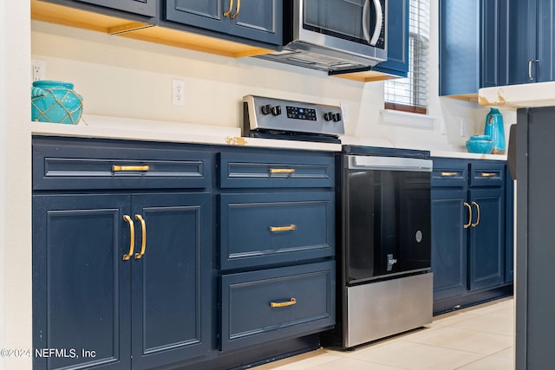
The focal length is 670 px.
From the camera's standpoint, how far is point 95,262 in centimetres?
209

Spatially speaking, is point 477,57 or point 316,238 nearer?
point 316,238

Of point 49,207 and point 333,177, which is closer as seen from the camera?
point 49,207

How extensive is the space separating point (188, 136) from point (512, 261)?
281 centimetres

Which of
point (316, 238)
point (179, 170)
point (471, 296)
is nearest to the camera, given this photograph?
point (179, 170)

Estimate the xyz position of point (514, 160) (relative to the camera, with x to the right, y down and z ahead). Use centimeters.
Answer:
(46, -5, 129)

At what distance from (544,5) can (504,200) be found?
1.64 m

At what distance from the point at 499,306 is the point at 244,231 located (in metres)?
2.24

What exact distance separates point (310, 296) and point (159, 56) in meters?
1.23

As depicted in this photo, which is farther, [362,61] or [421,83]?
[421,83]

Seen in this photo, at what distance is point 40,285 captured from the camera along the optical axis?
196cm

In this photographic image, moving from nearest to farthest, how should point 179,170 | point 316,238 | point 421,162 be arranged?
point 179,170, point 316,238, point 421,162

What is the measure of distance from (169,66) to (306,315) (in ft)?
4.08

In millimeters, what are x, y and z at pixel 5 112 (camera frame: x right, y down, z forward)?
(-749, -201, 1846)

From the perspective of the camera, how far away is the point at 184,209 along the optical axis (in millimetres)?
2357

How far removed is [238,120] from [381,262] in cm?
96

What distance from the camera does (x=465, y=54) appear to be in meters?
4.68

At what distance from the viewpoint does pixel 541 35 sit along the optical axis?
4.90 meters

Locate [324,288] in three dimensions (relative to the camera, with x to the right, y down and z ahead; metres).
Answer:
(0.21, 0.46, 2.94)

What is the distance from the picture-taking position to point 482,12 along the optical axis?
4.64 meters

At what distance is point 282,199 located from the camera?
2.74 m

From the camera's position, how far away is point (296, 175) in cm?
282

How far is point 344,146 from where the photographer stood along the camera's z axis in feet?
9.84
